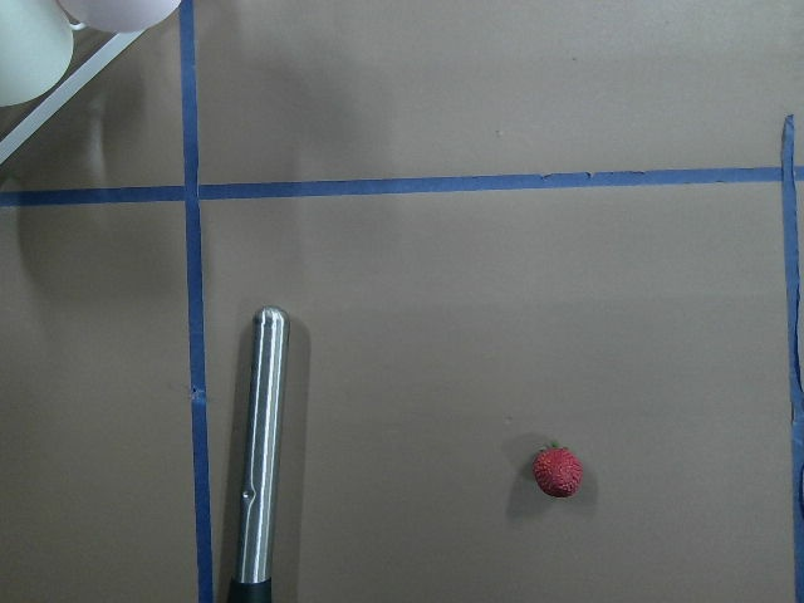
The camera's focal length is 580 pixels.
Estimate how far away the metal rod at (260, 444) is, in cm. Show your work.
True size: about 2.0 cm
Edges: (247, 444), (278, 446)
Size in pixels = sqrt((278 - 247)^2 + (446 - 444)^2) = 31 px
Depth = focal length * true size / size in pixels = 580 * 2.0 / 31 = 37.4 cm
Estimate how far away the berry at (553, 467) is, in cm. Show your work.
True size: about 3.1 cm
Edges: (539, 453), (576, 490)
Size in pixels = sqrt((576 - 539)^2 + (490 - 453)^2) = 52 px
Depth = focal length * true size / size in pixels = 580 * 3.1 / 52 = 34.6 cm
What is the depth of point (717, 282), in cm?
38.9
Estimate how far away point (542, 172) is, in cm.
38.9
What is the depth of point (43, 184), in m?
0.387
